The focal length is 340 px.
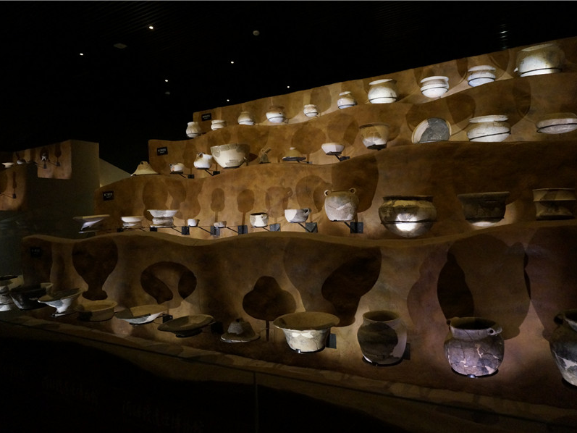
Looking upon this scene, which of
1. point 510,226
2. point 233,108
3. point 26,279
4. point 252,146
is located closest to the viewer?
point 510,226

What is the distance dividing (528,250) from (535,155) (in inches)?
36.9

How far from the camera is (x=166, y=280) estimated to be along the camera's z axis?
9.54 feet

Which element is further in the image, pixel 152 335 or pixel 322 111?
pixel 322 111

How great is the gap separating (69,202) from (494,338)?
5.19 m

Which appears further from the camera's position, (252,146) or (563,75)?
(252,146)

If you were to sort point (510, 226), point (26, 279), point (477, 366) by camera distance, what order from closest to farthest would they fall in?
1. point (477, 366)
2. point (510, 226)
3. point (26, 279)

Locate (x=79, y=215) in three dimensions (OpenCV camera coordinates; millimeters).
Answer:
(-2887, -16, 4751)

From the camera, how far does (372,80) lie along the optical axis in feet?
15.4

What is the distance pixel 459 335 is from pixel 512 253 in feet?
2.06

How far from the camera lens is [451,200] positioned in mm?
2635

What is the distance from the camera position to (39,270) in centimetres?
359

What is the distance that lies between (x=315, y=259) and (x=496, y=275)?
3.55 feet

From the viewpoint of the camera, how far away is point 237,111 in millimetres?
5909

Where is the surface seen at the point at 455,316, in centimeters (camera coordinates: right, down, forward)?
(99, 59, 200)

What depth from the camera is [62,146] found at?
588 centimetres

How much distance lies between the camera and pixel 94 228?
404 centimetres

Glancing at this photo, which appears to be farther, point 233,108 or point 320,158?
point 233,108

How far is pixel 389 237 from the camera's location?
287 cm

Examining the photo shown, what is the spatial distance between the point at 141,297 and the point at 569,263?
3.09m

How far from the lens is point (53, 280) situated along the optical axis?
11.4 feet

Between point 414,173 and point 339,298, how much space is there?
1.22 meters

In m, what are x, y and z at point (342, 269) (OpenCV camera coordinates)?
(0.36, 0.35, 2.26)
